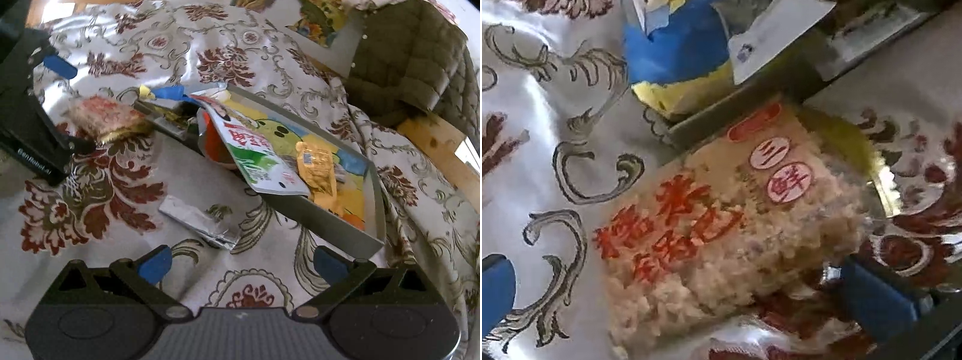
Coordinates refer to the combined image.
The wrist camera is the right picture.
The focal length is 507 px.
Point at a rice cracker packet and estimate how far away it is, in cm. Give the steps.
Position in the image: (726, 220)
Endpoints: (605, 285), (851, 155)
Size in the image = √((851 - 605)² + (285 - 155)²) = 278 px
True size ≈ 8.9 cm
Distance = focal length × true size / size in the image = 507 × 8.9 / 278 = 16.2 cm
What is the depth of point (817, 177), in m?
0.144
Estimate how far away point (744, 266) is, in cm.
14.0
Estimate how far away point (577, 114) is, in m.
0.327
